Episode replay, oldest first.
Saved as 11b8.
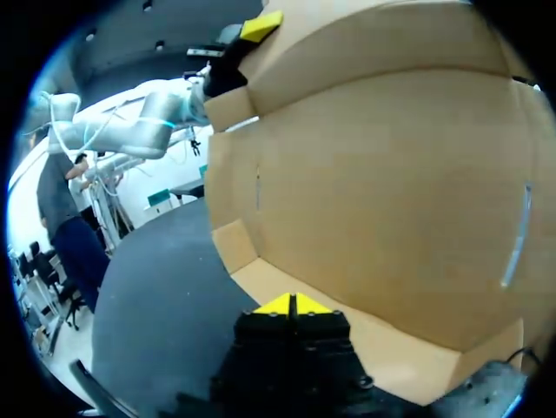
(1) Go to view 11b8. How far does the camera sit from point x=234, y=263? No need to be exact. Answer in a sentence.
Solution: From where the picture was taken, point x=234, y=263 is about 18 cm away.
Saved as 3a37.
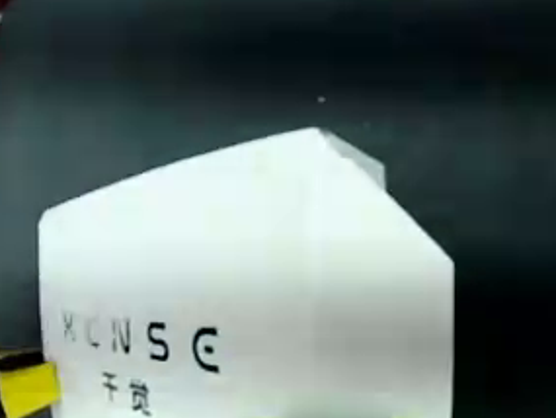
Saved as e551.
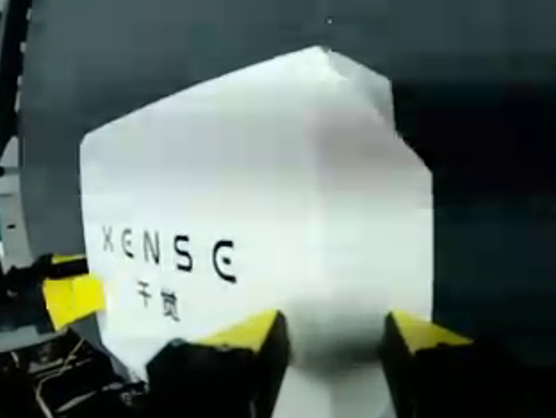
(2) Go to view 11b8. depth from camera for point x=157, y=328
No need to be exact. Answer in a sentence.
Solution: Point x=157, y=328 has a depth from the camera of 10 cm.
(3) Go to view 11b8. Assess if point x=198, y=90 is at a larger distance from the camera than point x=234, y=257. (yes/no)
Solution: yes
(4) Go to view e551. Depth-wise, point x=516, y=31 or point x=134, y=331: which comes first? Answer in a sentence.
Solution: Measured from the camera, the closer of point x=516, y=31 and point x=134, y=331 is point x=516, y=31.
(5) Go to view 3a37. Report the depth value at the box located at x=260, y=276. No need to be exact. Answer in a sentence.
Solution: The box located at x=260, y=276 sits 12 cm from the camera.
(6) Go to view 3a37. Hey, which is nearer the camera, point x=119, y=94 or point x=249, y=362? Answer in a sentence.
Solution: Comparing how far point x=119, y=94 and point x=249, y=362 are from the camera, the nearer is point x=249, y=362.
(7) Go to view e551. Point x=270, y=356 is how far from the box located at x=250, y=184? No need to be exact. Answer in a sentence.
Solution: The estimated distance from point x=270, y=356 to the box located at x=250, y=184 is 5 cm.
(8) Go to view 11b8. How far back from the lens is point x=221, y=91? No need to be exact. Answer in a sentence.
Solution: Measured from the camera, point x=221, y=91 is 19 cm away.
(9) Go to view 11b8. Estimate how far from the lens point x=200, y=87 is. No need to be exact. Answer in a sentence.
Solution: The z-distance from the camera to point x=200, y=87 is 21 cm.
